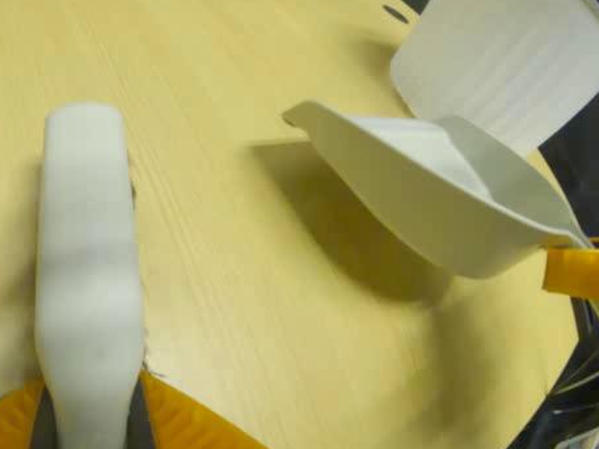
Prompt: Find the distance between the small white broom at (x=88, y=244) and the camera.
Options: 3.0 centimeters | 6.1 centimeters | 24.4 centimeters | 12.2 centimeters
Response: 12.2 centimeters

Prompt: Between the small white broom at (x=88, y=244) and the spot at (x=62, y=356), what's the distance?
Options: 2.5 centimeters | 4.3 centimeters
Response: 4.3 centimeters

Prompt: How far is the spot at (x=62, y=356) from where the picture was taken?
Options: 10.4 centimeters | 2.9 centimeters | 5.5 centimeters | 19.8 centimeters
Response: 10.4 centimeters

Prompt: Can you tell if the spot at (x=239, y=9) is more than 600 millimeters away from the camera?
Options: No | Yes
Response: No

